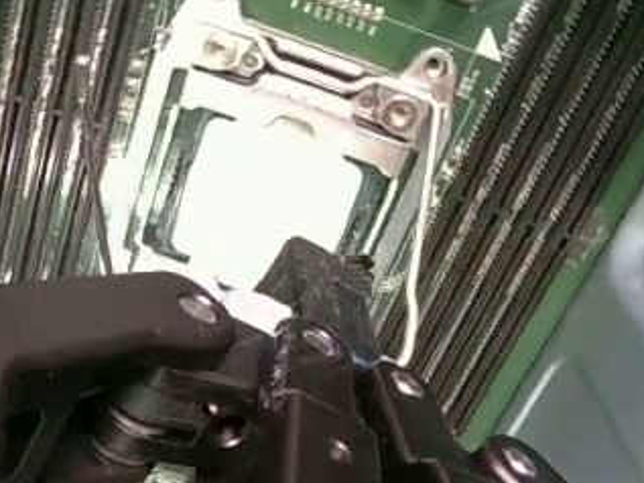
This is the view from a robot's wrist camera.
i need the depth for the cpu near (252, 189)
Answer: It's about 20.8 cm away.
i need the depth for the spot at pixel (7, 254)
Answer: It's about 21.9 cm away.
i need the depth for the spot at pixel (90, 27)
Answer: It's about 19.6 cm away.
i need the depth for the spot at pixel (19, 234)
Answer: It's about 21.6 cm away.
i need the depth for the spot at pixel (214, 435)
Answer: It's about 11.1 cm away.
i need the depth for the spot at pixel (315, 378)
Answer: It's about 11.0 cm away.
